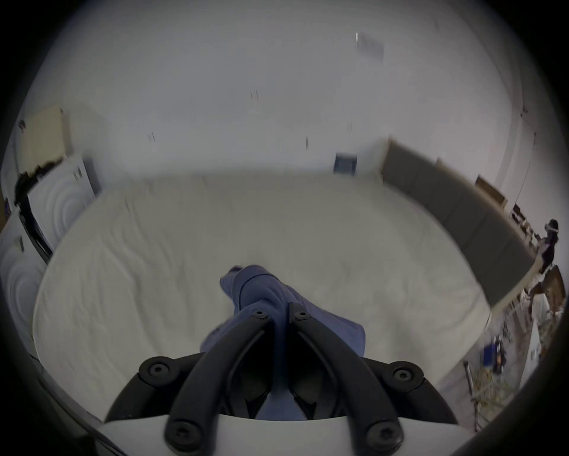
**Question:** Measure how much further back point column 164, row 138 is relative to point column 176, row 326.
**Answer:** Point column 164, row 138 is farther by 48.2 cm.

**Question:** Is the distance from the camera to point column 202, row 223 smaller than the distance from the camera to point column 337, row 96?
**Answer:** yep

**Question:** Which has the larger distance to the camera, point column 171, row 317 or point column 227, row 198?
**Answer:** Point column 227, row 198, by depth.

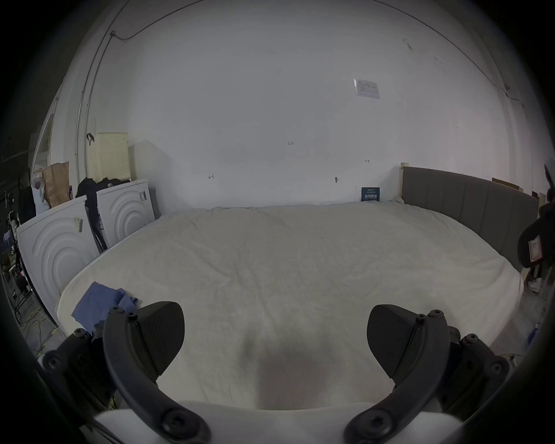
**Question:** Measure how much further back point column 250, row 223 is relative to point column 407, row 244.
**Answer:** Point column 250, row 223 is farther by 33.2 cm.

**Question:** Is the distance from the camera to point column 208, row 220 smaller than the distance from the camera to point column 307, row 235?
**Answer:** nope

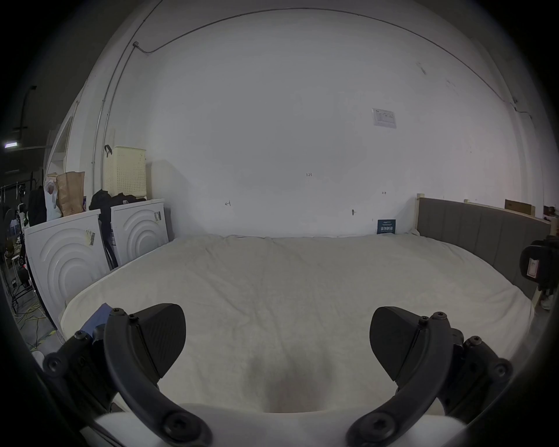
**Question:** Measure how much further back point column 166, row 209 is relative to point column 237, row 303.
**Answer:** Point column 166, row 209 is farther by 90.6 cm.

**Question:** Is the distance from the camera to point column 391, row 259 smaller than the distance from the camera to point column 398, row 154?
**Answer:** yep

